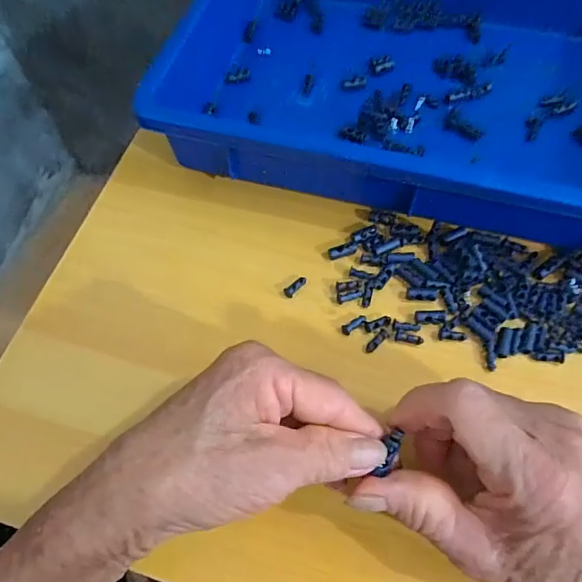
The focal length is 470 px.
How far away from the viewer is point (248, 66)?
395 mm

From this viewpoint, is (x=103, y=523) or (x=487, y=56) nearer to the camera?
(x=103, y=523)

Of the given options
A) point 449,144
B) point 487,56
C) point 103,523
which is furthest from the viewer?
point 487,56

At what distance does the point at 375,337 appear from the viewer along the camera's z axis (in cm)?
28.5

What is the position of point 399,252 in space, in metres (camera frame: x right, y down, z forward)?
(0.072, -0.025, 0.314)

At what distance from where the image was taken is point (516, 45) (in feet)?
1.320

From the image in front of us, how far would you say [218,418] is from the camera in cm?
18.1

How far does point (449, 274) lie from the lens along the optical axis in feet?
0.986

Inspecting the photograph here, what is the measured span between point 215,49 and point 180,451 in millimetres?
340

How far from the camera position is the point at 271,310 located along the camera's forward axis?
29.9 centimetres

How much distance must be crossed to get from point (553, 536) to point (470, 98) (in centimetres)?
31.5

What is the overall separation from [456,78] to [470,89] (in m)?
0.015

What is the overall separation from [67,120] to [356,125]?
2.507ft

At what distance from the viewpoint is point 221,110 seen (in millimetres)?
369

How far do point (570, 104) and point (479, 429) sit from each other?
29.9 cm

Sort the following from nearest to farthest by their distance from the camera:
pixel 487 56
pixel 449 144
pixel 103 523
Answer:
1. pixel 103 523
2. pixel 449 144
3. pixel 487 56

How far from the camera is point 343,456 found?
0.648 feet

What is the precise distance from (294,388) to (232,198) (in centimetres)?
18.6

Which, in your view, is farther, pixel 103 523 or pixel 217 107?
pixel 217 107

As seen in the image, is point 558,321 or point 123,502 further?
point 558,321

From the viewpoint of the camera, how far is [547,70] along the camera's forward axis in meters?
0.384

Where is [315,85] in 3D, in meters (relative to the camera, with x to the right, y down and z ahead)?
(0.020, -0.164, 0.385)

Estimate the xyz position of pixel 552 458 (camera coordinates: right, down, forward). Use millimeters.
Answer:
(98, 63, 174)
